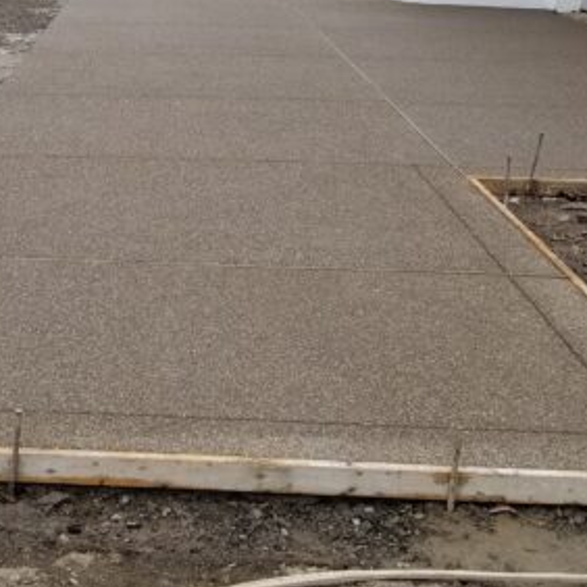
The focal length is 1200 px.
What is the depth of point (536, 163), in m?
6.772
